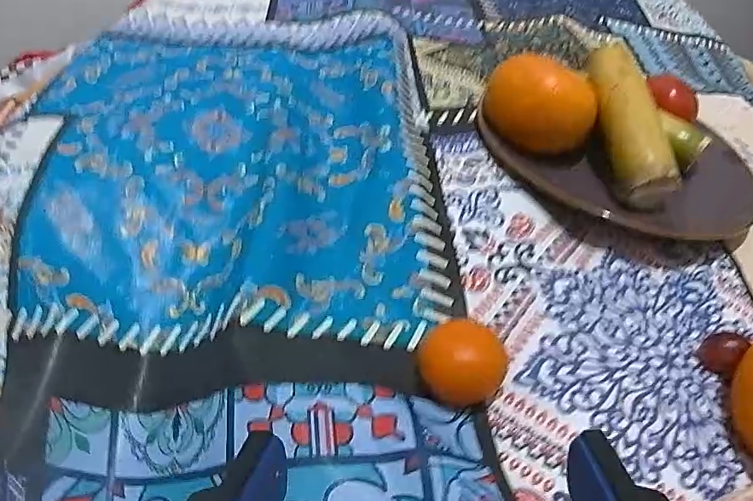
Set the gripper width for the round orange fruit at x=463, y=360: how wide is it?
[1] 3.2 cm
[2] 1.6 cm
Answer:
[1]
